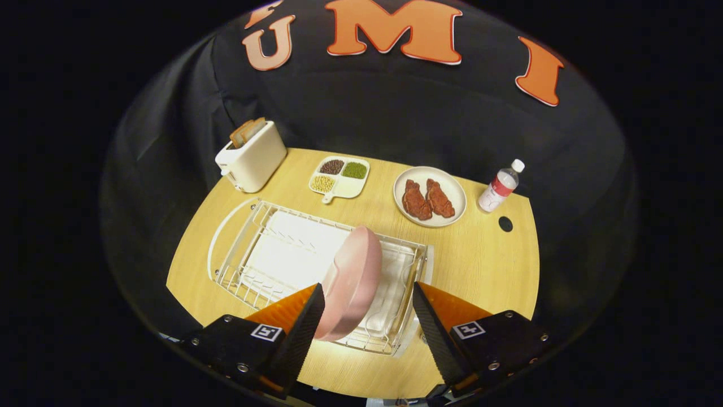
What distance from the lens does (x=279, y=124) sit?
0.649 metres

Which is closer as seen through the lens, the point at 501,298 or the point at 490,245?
the point at 501,298

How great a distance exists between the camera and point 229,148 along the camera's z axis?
0.398 meters

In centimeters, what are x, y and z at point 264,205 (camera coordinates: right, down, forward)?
(-25.5, -1.6, 41.1)

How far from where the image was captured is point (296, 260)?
377 millimetres

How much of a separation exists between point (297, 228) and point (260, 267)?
14.6 centimetres

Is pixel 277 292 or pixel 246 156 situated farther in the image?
pixel 246 156

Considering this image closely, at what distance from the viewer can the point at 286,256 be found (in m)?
0.383

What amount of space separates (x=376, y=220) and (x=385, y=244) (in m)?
0.075

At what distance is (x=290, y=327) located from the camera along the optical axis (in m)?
0.076

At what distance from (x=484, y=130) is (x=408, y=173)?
27.4cm

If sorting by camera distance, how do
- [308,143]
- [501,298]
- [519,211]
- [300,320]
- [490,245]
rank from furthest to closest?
[308,143] → [519,211] → [490,245] → [501,298] → [300,320]

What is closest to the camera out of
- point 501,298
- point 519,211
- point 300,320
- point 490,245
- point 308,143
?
point 300,320

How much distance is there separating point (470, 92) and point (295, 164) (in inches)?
22.93

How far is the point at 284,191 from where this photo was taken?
50.4cm

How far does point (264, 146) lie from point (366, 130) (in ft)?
1.076

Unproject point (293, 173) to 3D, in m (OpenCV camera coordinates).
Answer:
(-0.233, -0.135, 0.546)

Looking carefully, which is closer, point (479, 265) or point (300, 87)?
point (479, 265)

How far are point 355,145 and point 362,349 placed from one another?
691mm

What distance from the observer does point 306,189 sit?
0.504 m

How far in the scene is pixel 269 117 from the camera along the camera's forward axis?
0.624 metres

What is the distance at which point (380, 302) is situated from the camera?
1.066 ft

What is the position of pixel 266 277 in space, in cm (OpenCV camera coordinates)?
(-22.7, 17.3, 35.2)
